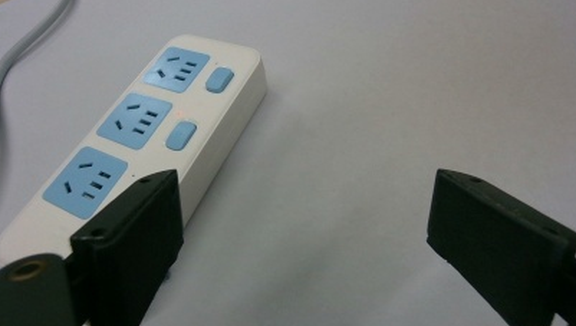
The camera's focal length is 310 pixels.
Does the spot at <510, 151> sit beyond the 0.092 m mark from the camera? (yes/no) yes
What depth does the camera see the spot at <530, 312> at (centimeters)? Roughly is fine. 7
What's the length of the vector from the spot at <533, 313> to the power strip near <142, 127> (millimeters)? 178
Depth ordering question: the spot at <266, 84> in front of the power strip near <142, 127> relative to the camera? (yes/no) no
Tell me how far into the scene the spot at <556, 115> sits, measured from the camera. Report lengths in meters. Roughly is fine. 0.19
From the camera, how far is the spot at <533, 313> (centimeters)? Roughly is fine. 7
